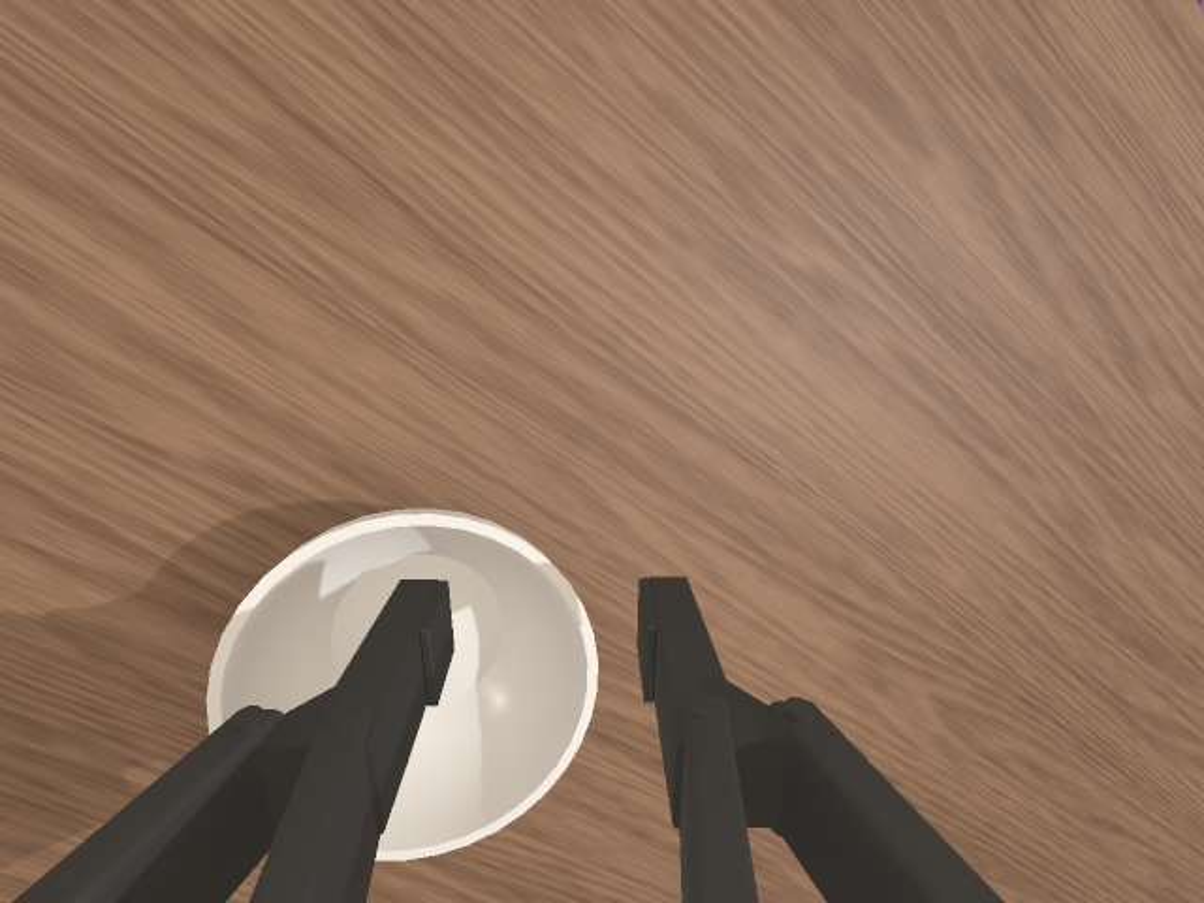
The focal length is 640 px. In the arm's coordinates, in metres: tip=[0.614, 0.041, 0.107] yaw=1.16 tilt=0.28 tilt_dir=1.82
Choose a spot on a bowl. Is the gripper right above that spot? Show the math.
Bowl: pixel (493, 678)
Going straight down, the gripper lands at: (524, 560)
Gap right in the picture ≈ -0.009 m
Gap up in the picture ≈ -0.044 m
Picture right, in the arm's axes = (cos(yaw), sin(yaw)) = (cos(1.16), sin(1.16)) = (0.399, 0.917)
Picture up, in the arm's axes = (-sin(yaw), cos(yaw)) = (-0.917, 0.399)
Move = gap right * picture right + gap up * picture up = -0.009 * (0.399, 0.917) + (-0.044) * (-0.917, 0.399) = (0.037, -0.026) m
Target = tip + move = (0.614, 0.041) + (0.037, -0.026) = (0.651, 0.015) m
Distance to move = sqrt(0.037^2 + (-0.026)^2) = 0.045 m
Lined up (within 0.02 m)? 0.045 >= 0.02, so no
